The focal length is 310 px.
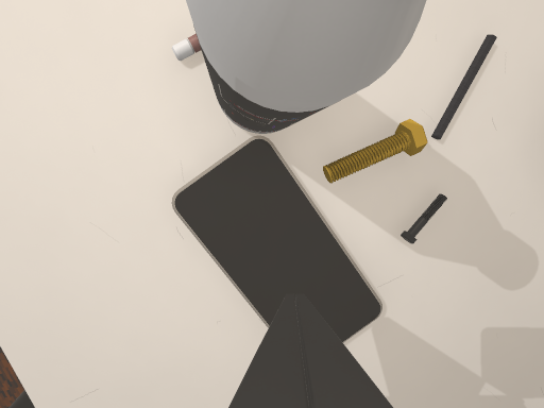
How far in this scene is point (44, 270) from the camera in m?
0.185

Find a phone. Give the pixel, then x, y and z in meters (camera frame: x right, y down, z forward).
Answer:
(274, 238), at (0.002, 0.021, 0.191)

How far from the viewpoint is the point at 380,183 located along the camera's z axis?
0.662 feet

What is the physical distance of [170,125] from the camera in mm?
181

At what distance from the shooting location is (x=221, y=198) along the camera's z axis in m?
0.183

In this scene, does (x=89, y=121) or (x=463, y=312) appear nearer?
(x=89, y=121)

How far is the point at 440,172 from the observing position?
0.206 meters

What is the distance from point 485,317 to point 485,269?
37 mm

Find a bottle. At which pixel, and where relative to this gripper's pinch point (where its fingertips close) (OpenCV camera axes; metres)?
(296, 53), offset (-0.004, -0.068, -0.067)

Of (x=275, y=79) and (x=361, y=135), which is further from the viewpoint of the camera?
(x=361, y=135)

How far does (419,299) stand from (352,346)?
0.191ft

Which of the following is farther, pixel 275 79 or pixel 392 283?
pixel 392 283

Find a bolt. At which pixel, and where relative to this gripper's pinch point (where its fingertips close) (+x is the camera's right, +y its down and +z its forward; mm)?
(381, 150), offset (56, -72, 59)

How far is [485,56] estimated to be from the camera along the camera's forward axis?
19.1 centimetres

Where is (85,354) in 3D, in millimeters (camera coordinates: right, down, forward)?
(-118, 95, 197)

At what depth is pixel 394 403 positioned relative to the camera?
23.1 cm

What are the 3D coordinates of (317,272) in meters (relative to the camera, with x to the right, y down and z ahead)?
(0.029, 0.044, 0.198)

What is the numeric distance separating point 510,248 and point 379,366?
0.126m

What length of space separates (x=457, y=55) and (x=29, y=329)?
315 millimetres

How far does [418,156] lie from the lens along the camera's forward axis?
202 millimetres
